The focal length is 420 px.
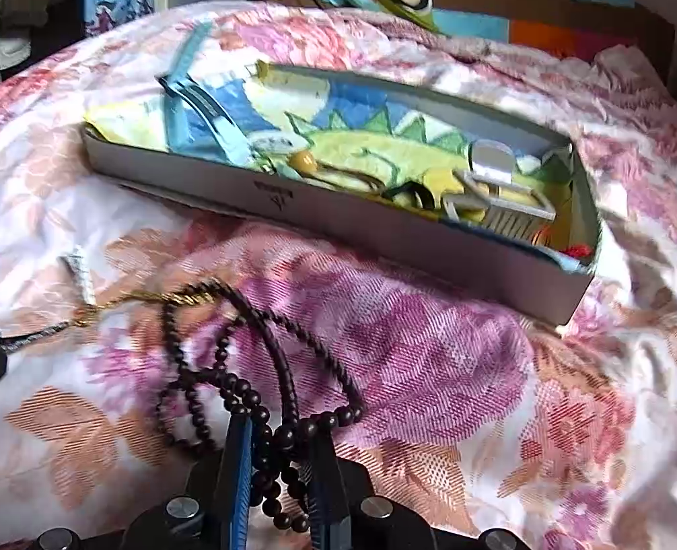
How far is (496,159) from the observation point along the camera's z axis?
227 millimetres

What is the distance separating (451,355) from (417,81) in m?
0.569

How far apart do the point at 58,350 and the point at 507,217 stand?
0.221 metres

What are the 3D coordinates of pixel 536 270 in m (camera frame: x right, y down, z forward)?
(0.091, -0.004, 0.173)

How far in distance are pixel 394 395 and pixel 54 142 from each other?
316 mm

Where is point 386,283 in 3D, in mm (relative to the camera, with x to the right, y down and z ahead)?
(21, 3, 179)

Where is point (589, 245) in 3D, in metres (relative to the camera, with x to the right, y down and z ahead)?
(0.140, -0.020, 0.199)

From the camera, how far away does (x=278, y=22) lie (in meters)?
0.592

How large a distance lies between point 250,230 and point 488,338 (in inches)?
5.16

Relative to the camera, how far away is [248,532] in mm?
113

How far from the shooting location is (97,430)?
0.137m

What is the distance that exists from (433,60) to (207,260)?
75.3 cm

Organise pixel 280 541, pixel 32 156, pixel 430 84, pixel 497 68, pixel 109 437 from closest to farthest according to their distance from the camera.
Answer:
pixel 280 541 → pixel 109 437 → pixel 32 156 → pixel 430 84 → pixel 497 68

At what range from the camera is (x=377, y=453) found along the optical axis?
0.139m

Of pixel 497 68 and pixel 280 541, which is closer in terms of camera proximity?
pixel 280 541

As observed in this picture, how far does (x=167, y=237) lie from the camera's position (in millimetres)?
253

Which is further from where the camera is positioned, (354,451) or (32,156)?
(32,156)

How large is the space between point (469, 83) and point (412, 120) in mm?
391

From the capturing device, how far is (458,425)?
141mm

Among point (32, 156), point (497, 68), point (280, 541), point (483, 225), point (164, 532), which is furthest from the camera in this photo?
point (497, 68)

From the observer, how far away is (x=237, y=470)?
0.279 feet

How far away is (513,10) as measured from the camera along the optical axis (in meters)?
1.213

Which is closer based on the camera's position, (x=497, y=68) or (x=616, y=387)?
(x=616, y=387)
